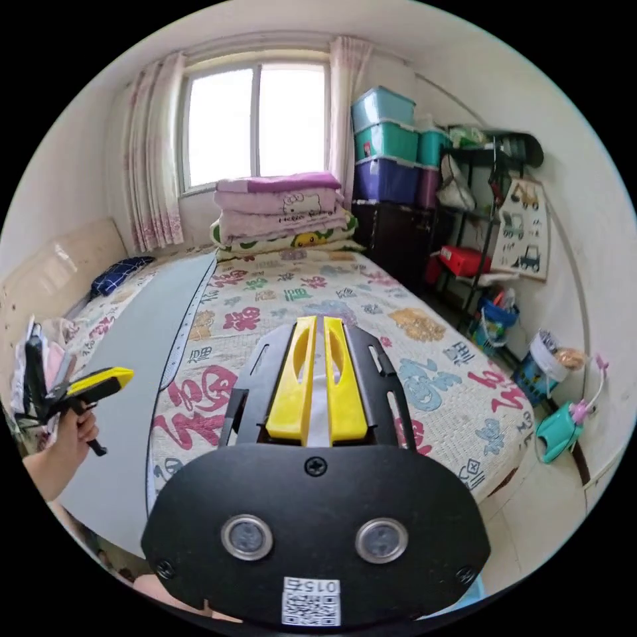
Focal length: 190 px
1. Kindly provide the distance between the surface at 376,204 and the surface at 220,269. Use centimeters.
Looks like 138.8 cm.
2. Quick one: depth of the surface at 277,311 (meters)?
I'd estimate 0.796 m.
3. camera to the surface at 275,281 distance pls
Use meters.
Depth: 1.029 m.
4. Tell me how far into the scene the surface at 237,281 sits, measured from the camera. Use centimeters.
The surface at 237,281 sits about 105.5 cm away.
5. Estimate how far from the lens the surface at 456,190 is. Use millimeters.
Around 1091 mm.
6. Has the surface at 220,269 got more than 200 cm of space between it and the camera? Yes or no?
No.
